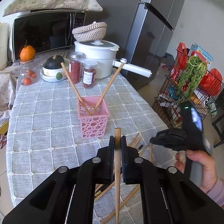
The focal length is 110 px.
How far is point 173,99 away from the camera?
581mm

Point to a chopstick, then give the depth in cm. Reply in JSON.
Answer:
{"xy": [117, 173], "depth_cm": 11.8}

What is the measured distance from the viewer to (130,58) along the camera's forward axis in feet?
2.13

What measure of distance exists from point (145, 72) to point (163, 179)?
555 mm

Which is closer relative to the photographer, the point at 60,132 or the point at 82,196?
the point at 82,196

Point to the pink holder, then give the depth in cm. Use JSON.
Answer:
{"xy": [93, 117], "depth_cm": 25.1}

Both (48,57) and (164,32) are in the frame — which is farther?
(164,32)

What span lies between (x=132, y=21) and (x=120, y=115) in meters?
0.60

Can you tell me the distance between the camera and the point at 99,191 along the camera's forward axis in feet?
0.69

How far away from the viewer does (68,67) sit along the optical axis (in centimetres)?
45.7

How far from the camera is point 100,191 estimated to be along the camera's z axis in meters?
0.21

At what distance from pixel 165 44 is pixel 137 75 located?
623mm

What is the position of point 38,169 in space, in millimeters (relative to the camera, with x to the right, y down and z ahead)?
(-200, 154, 210)

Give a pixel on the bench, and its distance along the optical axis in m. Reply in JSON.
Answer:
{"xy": [36, 121], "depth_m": 0.312}

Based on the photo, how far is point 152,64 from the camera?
39.49 inches

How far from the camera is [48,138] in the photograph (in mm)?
286

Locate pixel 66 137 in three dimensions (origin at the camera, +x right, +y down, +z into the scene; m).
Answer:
(-0.140, 0.078, 0.304)

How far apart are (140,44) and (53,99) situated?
24.61 inches

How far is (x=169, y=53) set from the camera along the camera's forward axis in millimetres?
2206

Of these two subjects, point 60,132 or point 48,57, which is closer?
point 60,132
